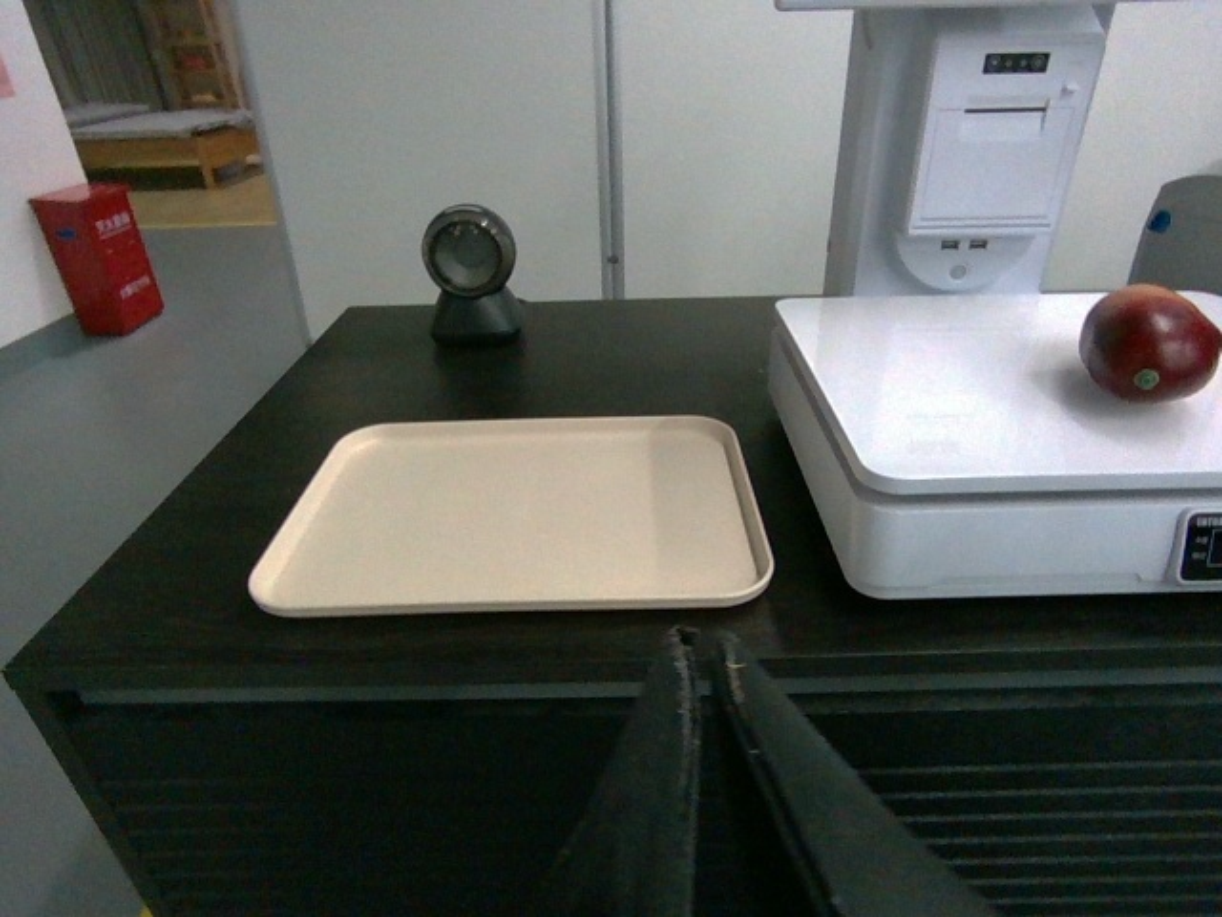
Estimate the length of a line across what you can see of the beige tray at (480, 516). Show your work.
Physical size: about 30.6 cm
Opposite edges: (285, 521), (757, 509)
Size in pixels = sqrt((757 - 285)^2 + (521 - 509)^2) = 472 px
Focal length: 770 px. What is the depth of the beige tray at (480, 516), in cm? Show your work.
Distance = focal length * physical size / size in pixels = 770 * 30.6 / 472 = 49.9 cm
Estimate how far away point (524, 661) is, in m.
0.403
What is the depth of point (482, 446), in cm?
60.4
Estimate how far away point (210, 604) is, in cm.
44.7
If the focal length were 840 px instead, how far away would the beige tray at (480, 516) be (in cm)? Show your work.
Distance = focal length * physical size / size in pixels = 840 * 30.6 / 472 = 54.5 cm
